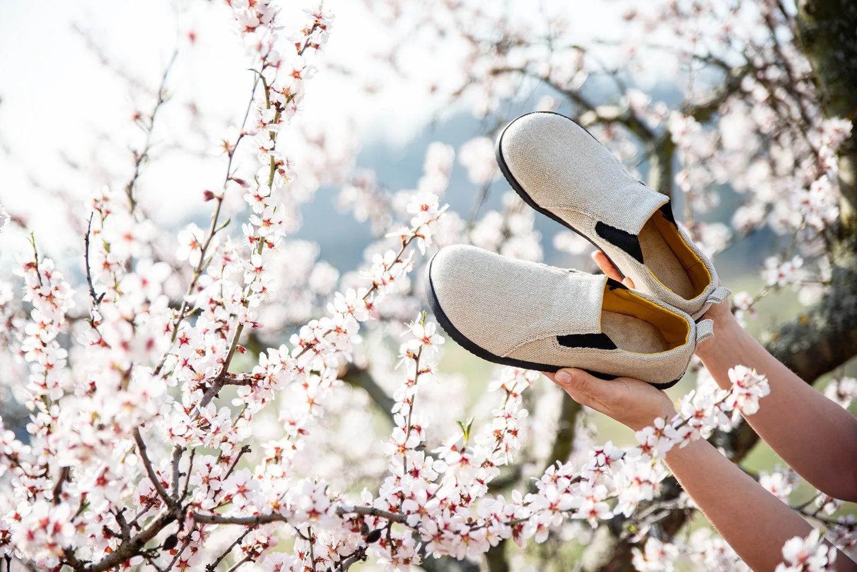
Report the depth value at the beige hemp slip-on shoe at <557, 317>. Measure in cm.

55.1 centimeters

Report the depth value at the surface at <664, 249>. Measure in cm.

63.8 centimeters

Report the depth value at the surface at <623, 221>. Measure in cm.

61.8 centimeters

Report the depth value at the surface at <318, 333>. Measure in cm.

50.7 centimeters

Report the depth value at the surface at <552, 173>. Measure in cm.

66.3 centimeters

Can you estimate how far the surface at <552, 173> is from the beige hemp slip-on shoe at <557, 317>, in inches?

7.4 inches

